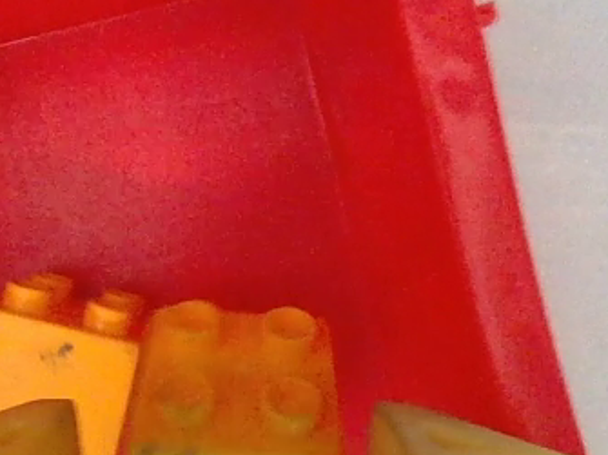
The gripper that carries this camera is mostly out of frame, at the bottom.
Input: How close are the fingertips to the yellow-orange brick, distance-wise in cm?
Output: 1.0 cm
